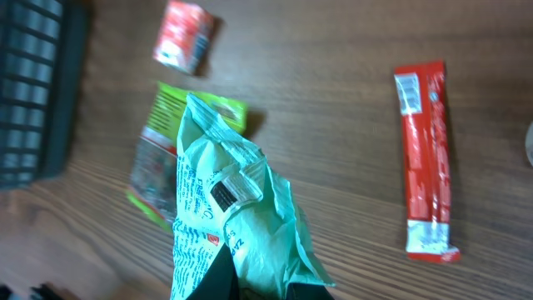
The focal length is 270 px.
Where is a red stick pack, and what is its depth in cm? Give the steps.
Position in the image: (419, 78)
Edges: (417, 65), (434, 262)
Span in pixels = sqrt((434 - 417)**2 + (262 - 65)**2) = 198 px
Actual span ~ 15.4 cm
Depth = focal length * actual span / span in pixels = 270 * 15.4 / 198 = 21.0 cm
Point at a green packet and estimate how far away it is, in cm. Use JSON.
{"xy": [151, 192], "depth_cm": 31.8}
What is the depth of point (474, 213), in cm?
19.4
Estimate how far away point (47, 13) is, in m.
0.419
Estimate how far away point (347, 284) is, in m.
0.231
